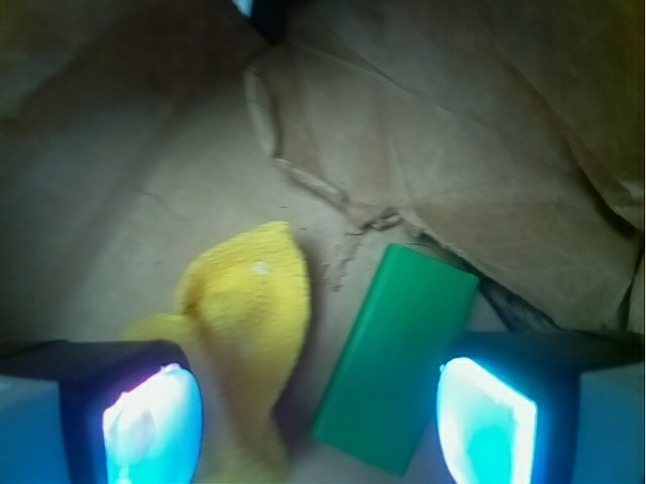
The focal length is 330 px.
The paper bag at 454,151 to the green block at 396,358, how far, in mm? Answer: roughly 77 mm
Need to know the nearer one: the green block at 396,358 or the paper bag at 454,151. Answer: The green block is closer to the camera.
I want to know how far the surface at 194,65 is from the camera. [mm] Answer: About 126 mm from the camera.
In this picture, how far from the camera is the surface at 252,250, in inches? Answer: That's 4.1 in.
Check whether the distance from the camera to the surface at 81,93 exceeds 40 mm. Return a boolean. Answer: true
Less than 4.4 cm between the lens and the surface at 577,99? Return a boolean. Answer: false
